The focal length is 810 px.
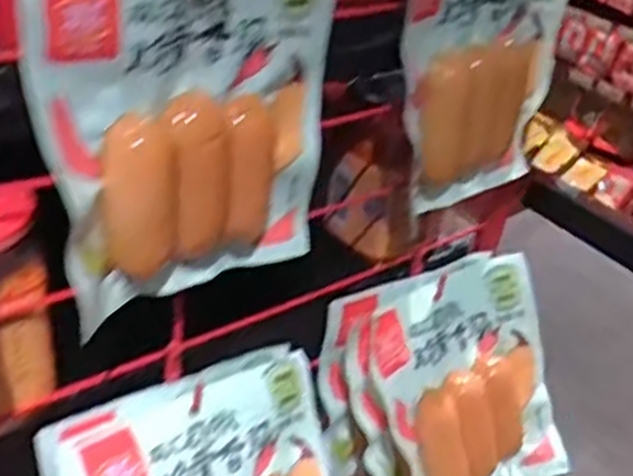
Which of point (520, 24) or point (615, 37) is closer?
point (520, 24)

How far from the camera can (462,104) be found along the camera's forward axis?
408 millimetres

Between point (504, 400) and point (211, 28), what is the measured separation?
31.4cm

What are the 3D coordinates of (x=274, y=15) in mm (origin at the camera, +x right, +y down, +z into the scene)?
(-17, -89, 323)

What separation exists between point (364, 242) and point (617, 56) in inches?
95.81

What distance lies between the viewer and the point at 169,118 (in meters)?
0.306

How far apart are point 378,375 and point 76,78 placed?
252mm

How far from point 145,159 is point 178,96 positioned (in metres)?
0.028

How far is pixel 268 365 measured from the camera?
0.422 meters

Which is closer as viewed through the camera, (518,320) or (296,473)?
(296,473)

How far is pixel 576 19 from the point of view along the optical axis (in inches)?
106.43

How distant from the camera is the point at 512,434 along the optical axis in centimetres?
51.4

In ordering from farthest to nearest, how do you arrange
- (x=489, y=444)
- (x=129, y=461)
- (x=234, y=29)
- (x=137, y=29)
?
1. (x=489, y=444)
2. (x=129, y=461)
3. (x=234, y=29)
4. (x=137, y=29)

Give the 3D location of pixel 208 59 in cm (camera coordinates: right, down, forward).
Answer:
(-4.2, -7.0, 31.5)

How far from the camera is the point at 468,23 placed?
0.402 meters

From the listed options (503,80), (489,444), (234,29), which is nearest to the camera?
(234,29)

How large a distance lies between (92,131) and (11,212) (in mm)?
56

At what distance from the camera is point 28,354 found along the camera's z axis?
35.4 cm

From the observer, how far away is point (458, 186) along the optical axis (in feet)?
1.448

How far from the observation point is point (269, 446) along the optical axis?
0.416m

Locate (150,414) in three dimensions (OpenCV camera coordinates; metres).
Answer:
(-0.079, 0.084, 0.389)

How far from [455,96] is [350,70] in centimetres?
8.1

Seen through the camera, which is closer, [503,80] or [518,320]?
[503,80]
